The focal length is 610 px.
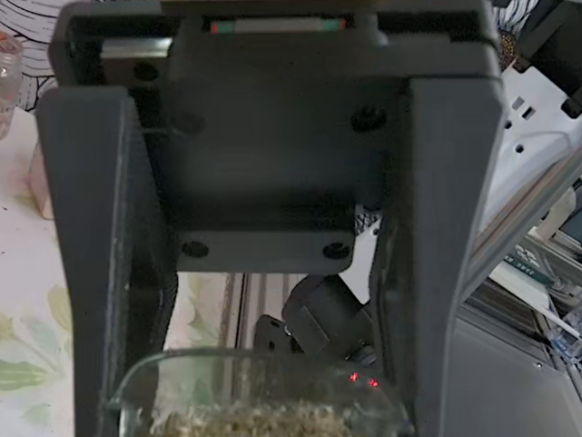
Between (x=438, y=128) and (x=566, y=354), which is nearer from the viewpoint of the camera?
(x=438, y=128)

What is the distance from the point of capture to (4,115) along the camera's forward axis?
633mm

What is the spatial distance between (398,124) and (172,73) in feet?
0.158

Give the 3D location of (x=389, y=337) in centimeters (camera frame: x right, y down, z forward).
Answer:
(2.1, 2.4, 13.1)

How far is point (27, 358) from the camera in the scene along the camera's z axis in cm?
46.8

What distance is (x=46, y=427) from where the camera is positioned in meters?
0.431

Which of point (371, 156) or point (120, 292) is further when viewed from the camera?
point (371, 156)

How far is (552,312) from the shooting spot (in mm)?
1014

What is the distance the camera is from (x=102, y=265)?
4.57 inches

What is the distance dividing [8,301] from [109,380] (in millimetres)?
442

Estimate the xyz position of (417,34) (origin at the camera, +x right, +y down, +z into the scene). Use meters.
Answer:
(0.026, -0.035, 0.136)

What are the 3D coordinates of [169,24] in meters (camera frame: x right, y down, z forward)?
(-0.027, -0.039, 0.139)

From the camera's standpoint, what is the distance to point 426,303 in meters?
0.116

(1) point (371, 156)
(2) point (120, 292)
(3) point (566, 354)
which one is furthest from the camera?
(3) point (566, 354)

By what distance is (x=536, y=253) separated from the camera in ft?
3.838

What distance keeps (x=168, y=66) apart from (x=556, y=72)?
1.143 feet

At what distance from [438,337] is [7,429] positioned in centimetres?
39.6

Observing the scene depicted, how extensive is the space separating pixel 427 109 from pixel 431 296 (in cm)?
3.5

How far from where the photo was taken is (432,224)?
120mm

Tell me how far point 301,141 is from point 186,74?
0.095 feet

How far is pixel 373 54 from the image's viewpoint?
0.130 meters

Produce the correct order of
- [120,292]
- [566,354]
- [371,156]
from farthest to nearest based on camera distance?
[566,354] → [371,156] → [120,292]
